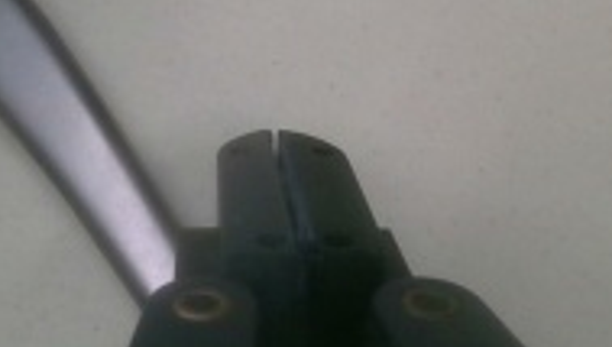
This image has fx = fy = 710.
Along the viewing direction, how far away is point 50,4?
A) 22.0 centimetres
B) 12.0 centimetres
B
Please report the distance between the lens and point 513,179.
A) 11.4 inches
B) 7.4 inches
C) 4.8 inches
C
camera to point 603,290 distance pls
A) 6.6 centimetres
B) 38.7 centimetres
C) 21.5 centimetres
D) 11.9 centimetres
D
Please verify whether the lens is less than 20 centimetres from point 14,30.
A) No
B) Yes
B
